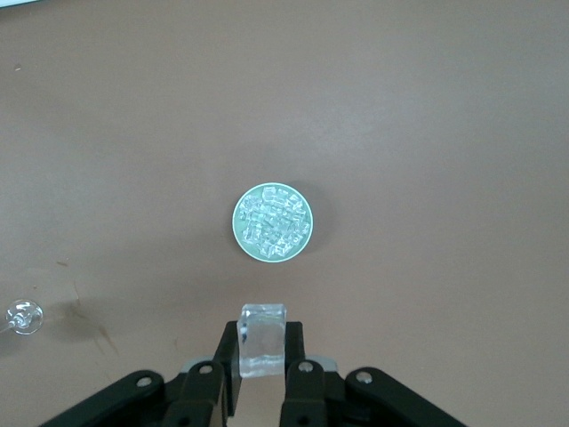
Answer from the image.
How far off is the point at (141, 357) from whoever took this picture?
66.2 cm.
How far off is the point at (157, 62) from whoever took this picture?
59.4 cm.
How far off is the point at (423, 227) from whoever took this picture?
62.2 cm.
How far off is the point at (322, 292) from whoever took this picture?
64.0 cm.
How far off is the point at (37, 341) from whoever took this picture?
66.1 cm.
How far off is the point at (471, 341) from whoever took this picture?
64.8 cm.
